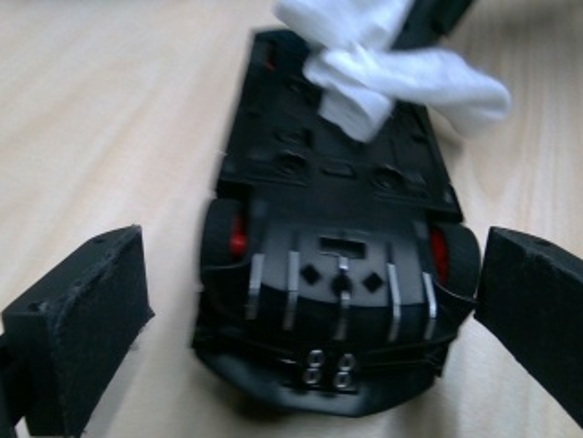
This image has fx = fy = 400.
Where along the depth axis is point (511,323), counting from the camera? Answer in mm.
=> 85 mm
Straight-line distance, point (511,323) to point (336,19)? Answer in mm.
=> 95 mm
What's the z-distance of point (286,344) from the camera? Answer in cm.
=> 7.9 cm
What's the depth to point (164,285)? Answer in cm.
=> 13.0 cm
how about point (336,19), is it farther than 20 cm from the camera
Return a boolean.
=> false
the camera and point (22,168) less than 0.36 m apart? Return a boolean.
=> true
